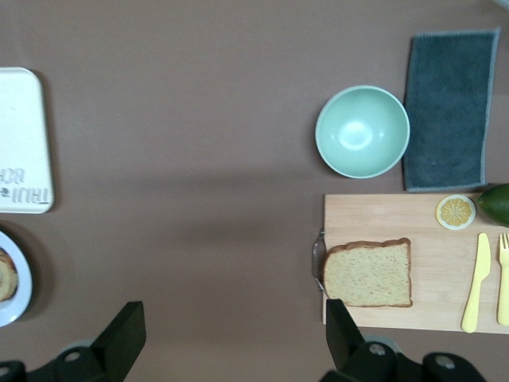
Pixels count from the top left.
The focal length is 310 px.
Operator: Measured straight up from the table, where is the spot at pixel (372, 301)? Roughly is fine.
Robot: approximately 1 inch
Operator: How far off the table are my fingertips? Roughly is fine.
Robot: approximately 15 inches
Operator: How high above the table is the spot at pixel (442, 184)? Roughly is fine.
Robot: approximately 0 inches
